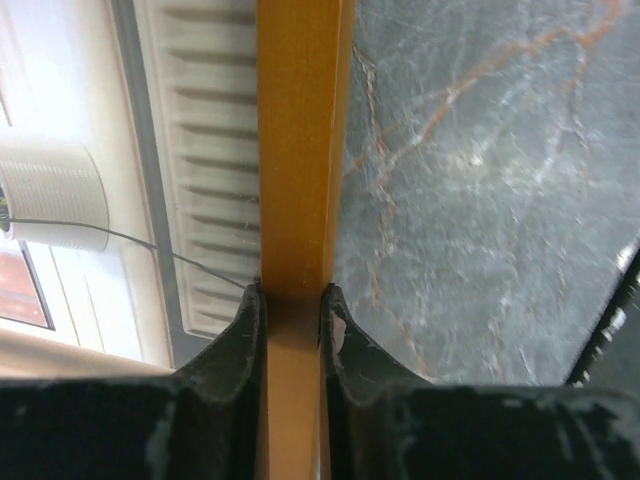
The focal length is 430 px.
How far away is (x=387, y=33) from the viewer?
14.0 centimetres

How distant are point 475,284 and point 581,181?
0.06 m

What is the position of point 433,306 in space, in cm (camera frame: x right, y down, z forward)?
(4.9, 2.9, 19.1)

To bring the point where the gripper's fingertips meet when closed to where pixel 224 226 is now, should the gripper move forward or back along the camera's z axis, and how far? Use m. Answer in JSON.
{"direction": "forward", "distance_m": 0.022}

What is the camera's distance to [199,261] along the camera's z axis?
0.596 feet

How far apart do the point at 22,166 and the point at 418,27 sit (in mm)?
159

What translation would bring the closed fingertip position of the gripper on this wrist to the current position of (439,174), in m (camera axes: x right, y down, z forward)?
(0.052, -0.043, 0.012)

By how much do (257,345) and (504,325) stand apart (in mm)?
135

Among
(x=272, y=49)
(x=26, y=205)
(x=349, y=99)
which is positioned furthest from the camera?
(x=26, y=205)

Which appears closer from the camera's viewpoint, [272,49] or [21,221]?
[272,49]

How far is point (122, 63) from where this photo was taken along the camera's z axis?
0.15 m

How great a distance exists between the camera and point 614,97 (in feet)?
0.46

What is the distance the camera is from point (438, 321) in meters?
0.19

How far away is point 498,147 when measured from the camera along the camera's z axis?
0.502 feet

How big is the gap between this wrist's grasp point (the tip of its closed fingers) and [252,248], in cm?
3.5

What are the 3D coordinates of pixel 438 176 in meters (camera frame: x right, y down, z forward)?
(0.044, -0.023, 0.161)

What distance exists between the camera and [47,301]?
201mm

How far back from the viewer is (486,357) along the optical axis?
0.20 metres

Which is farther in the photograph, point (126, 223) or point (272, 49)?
point (126, 223)

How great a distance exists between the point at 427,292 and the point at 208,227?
0.316 feet

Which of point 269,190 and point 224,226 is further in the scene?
point 224,226

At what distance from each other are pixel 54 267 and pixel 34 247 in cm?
1.2

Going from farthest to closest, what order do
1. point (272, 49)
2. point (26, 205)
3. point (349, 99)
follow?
point (26, 205) > point (349, 99) > point (272, 49)

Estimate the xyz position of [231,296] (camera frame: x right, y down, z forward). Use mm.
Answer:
(-39, 25, 188)

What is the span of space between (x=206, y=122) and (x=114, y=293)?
0.10 metres

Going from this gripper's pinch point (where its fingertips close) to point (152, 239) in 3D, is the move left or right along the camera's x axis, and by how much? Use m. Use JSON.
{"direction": "left", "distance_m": 0.063}

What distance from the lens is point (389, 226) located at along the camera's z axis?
6.87 inches
